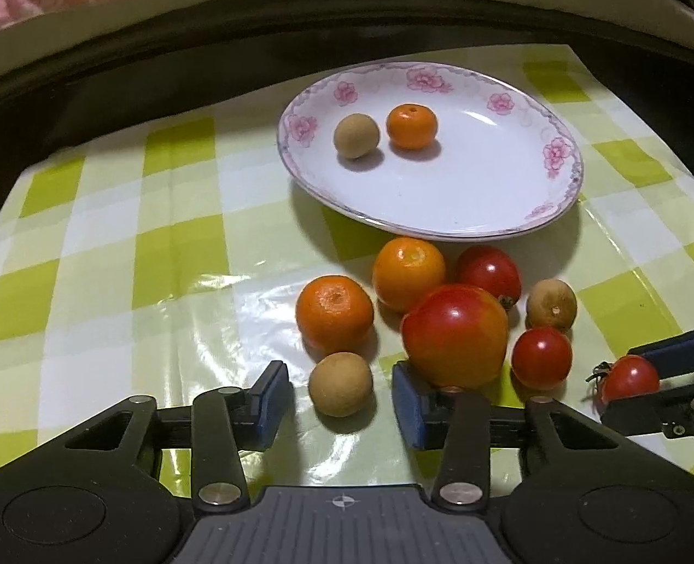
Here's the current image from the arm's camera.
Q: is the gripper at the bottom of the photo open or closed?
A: it's open
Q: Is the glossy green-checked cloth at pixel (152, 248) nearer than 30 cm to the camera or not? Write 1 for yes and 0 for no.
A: 1
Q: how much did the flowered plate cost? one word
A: unknown
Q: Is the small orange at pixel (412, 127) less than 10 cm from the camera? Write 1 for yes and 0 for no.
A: 0
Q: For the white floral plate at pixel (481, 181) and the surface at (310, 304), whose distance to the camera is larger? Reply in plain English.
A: the white floral plate at pixel (481, 181)
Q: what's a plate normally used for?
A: it's normally used for holding or serving food.
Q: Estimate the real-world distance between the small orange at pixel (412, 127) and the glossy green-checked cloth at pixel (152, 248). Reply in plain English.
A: Just about 17 cm.
